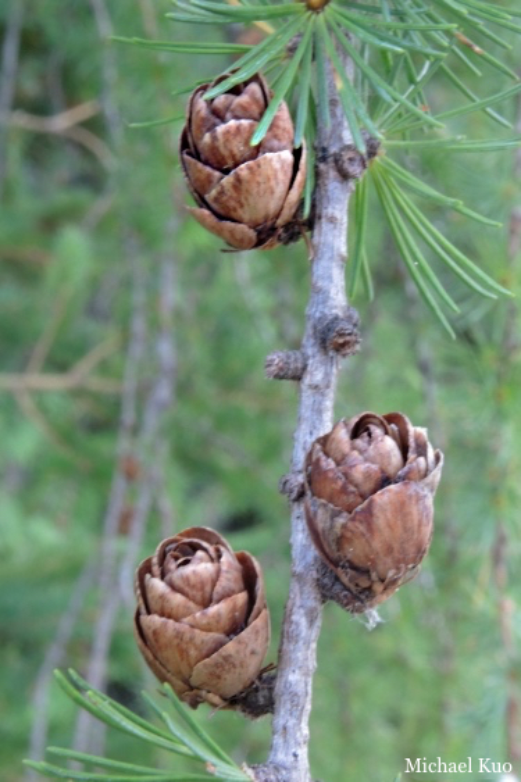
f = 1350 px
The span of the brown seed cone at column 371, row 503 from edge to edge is 0.011 m.
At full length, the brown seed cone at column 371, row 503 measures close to 0.017 m.
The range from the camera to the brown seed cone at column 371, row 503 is 0.115 m.
